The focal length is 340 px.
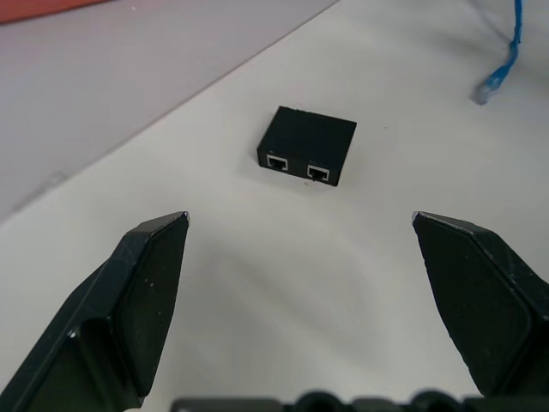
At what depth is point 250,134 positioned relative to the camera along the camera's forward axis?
0.817 feet

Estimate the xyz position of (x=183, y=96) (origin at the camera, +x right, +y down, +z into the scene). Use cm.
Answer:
(-7.5, -9.1, 28.1)

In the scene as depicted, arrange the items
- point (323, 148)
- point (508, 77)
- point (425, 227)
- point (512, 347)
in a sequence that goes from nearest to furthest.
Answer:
point (512, 347)
point (425, 227)
point (323, 148)
point (508, 77)

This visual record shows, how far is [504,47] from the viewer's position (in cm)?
28.8

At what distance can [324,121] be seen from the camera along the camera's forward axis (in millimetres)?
228

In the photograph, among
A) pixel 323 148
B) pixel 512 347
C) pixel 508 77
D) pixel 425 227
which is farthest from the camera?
pixel 508 77

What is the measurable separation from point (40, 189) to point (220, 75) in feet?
0.54

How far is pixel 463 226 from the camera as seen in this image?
8.2 centimetres

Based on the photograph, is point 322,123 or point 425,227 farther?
point 322,123

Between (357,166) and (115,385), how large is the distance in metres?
0.19

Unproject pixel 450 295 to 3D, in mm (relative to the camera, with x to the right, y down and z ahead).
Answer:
(44, 22, 83)

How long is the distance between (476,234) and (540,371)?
1.12 inches

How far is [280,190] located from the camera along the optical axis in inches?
8.61

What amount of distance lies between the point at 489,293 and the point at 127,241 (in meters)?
0.08

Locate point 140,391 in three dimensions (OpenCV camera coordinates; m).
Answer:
(-0.027, 0.038, 0.069)

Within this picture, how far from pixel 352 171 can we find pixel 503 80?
157mm

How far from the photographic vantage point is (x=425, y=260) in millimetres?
96

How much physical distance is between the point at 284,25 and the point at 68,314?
1.126 feet

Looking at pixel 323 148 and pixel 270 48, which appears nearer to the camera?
pixel 323 148

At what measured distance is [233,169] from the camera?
230 millimetres

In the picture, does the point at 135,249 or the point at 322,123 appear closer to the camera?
the point at 135,249

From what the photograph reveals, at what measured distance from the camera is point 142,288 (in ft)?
0.22

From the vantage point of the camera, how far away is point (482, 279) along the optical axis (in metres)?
0.07
